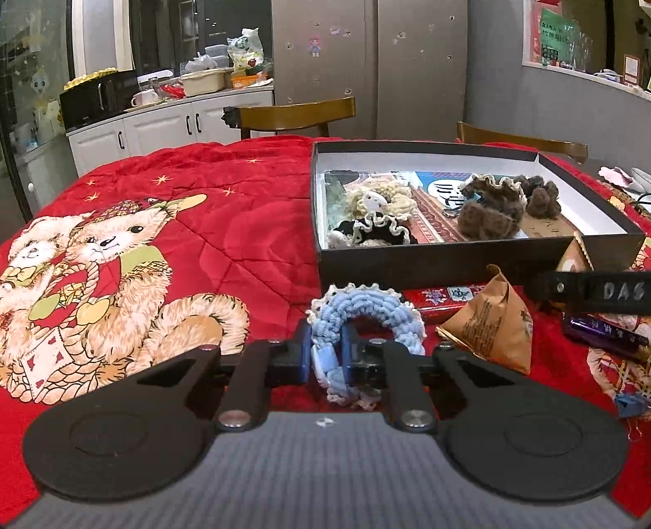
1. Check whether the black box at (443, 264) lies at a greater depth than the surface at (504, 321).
yep
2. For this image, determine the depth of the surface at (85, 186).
Close to 0.400 m.
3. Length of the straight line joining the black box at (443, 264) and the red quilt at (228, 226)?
Somewhere around 0.191 m.
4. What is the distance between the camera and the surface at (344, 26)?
1.038 m, roughly.
